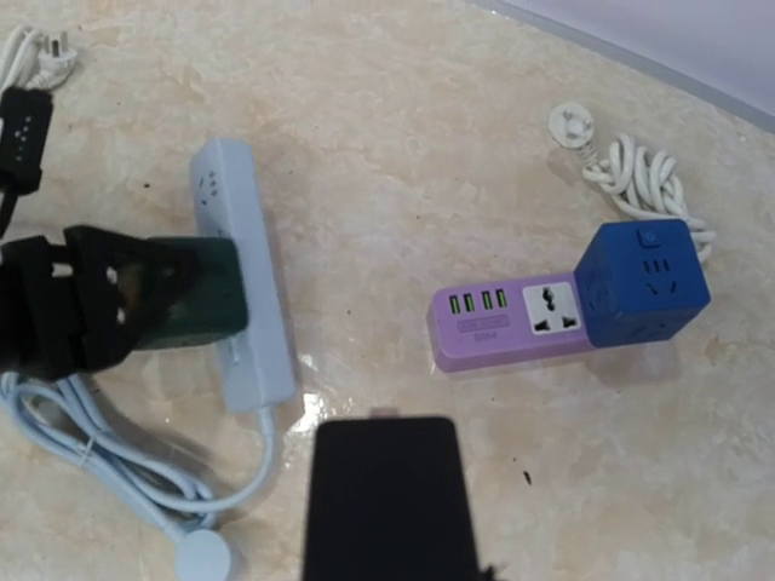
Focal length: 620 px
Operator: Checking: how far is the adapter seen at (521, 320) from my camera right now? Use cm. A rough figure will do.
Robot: 39 centimeters
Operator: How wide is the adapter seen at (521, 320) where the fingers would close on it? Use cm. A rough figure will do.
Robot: 5 centimeters
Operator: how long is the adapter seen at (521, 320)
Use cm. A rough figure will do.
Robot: 10 centimeters
